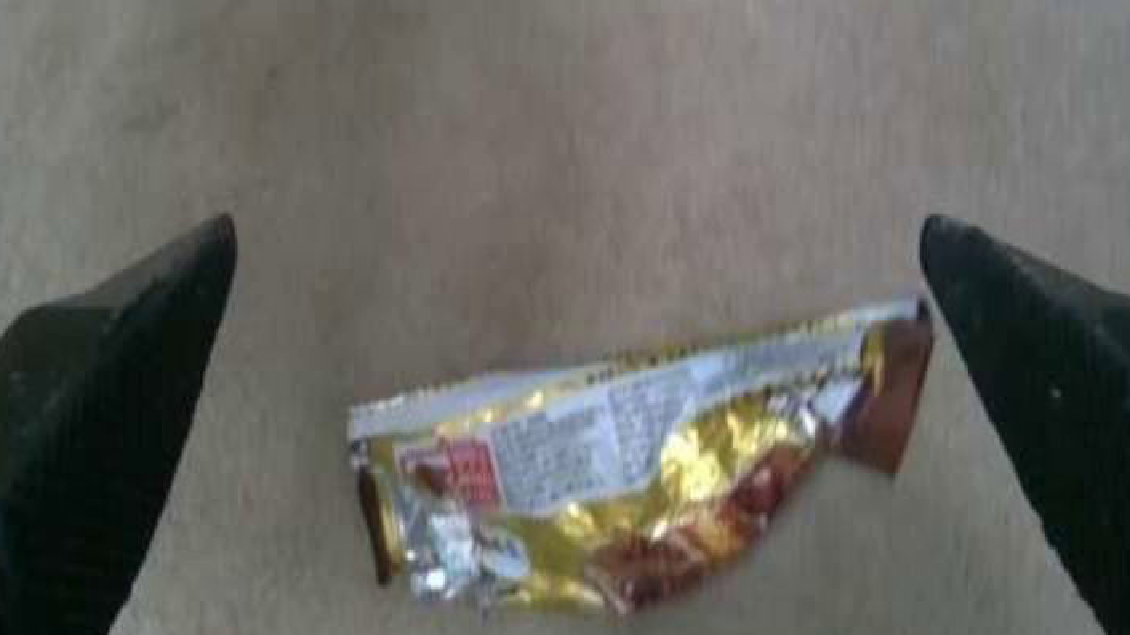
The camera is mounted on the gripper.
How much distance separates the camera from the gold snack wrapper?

It's about 28.0 cm away.

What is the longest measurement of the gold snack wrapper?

close to 19.6 cm

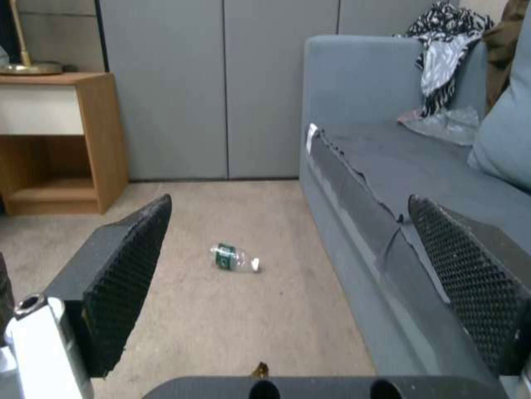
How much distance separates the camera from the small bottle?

It's about 96.8 cm away.

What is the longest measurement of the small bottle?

close to 17.9 cm

